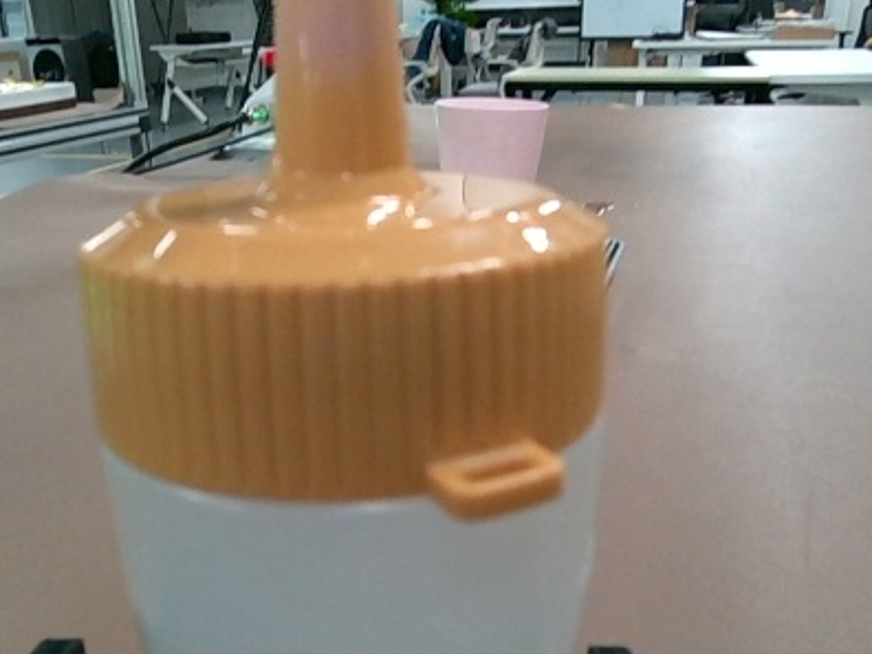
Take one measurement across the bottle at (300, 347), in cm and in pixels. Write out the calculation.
Physical size ≈ 6.4 cm
Edge pixels: (86, 347), (604, 347)
Size in pixels = 604 - 86 = 518 px
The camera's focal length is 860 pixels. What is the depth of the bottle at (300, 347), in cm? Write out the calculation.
Depth = focal length * physical size / size in pixels = 860 * 6.4 / 518 = 10.6 cm
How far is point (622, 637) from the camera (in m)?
0.259
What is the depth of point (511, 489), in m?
0.094
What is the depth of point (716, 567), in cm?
29.1
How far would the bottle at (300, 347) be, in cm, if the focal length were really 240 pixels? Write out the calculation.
Depth = focal length * physical size / size in pixels = 240 * 6.4 / 518 = 3.0 cm
